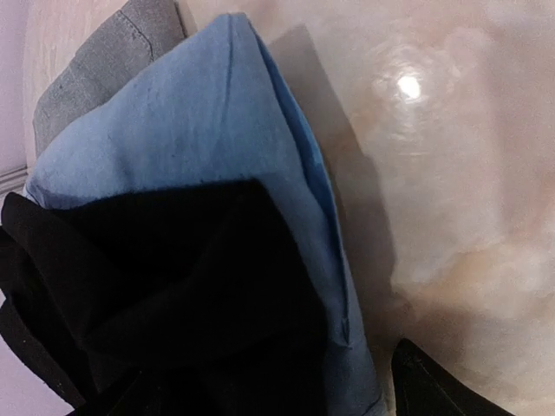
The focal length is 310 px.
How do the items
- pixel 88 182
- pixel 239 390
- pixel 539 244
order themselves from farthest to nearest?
1. pixel 88 182
2. pixel 239 390
3. pixel 539 244

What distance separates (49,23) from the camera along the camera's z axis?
20.4cm

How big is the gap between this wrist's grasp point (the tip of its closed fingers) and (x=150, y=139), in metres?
0.086

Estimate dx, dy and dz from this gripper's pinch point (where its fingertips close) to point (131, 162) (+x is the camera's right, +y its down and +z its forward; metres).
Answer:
(-0.054, -0.067, 0.007)

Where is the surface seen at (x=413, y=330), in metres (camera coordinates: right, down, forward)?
(0.043, 0.039, 0.087)

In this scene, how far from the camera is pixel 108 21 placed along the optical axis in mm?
124

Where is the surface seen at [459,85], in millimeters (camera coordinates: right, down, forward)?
(42, -29, 59)

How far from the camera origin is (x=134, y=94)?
0.314 feet

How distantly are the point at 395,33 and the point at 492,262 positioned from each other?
6.3 centimetres

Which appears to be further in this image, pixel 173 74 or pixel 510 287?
pixel 173 74

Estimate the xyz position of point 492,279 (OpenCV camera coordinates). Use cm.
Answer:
(5.8, 1.9, 6.7)

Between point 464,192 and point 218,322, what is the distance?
7.2cm

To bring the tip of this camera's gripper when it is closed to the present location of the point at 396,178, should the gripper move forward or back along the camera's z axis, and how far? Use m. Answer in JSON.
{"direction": "back", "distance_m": 0.018}

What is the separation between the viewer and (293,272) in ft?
0.269

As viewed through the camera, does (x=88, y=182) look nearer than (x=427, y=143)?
No

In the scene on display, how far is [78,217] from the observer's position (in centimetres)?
10.7

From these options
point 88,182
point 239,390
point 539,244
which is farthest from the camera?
point 88,182

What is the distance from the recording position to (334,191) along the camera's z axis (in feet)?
0.293

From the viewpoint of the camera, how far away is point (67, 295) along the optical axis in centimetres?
8.6

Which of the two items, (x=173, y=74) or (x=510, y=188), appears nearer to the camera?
(x=510, y=188)

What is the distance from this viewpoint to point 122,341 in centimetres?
7.5

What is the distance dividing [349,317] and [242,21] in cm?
9.0

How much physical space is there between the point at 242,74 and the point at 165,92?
0.029m

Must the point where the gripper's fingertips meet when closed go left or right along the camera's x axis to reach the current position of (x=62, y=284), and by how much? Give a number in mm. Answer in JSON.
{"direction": "left", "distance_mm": 78}

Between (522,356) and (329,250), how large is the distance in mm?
72

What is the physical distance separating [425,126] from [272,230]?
48 millimetres

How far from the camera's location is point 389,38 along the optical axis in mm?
64
